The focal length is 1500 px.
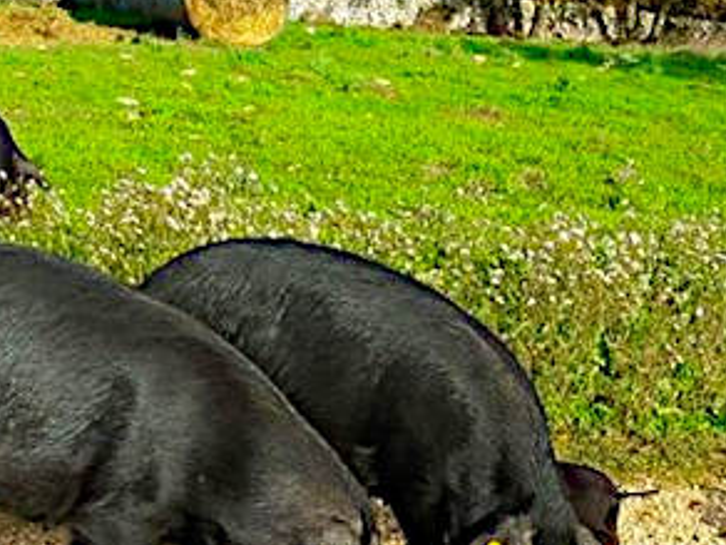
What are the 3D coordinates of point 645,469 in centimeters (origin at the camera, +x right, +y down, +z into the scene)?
(178, 124, 934)

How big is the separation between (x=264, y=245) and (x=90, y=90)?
41.6ft

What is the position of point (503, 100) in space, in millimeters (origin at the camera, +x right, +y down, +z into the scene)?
(2029, -2471, 21684)

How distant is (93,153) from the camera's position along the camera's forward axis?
52.8 ft

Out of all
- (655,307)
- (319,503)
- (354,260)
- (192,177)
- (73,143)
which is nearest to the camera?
(319,503)

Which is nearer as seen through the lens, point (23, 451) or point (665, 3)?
point (23, 451)

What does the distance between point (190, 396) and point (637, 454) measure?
13.7 ft

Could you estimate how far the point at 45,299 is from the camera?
6.46m

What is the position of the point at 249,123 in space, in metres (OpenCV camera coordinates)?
(-1.36, -1.81, 18.69)

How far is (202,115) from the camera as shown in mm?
18898

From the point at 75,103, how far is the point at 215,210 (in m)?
8.05

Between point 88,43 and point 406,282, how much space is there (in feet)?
61.4

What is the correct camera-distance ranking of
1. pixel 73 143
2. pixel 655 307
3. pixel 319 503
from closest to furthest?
pixel 319 503
pixel 655 307
pixel 73 143

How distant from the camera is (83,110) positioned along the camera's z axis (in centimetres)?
1870

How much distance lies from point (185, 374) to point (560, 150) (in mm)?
12759

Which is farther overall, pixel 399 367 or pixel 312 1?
pixel 312 1

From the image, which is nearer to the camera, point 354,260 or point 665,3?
point 354,260

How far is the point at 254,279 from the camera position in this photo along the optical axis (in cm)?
774

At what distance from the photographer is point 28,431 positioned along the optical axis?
6165 millimetres

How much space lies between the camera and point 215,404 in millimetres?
6240

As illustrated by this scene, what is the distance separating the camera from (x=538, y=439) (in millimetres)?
6884

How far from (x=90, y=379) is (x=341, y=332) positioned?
1.52m

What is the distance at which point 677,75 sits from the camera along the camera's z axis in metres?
26.7
